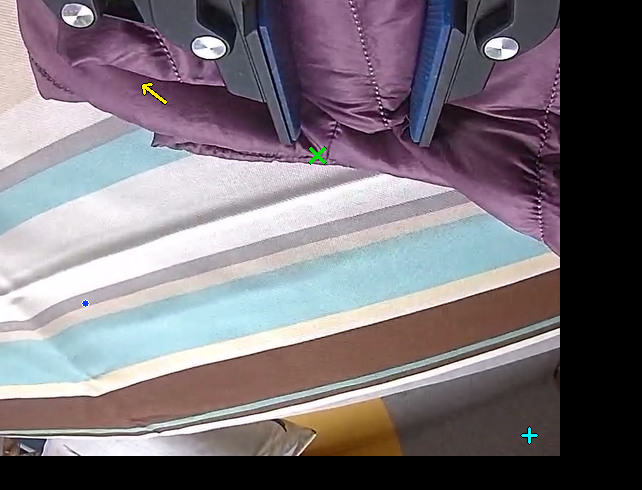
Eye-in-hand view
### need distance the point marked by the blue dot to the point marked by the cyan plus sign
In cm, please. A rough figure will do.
Just about 86 centimetres.

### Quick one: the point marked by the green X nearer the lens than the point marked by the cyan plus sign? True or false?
true

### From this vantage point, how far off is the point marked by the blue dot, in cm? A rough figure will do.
Around 20 centimetres.

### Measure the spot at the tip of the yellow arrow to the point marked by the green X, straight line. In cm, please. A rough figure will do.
Roughly 5 centimetres.

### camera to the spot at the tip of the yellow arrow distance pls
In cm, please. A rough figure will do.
The spot at the tip of the yellow arrow sits about 11 centimetres away.

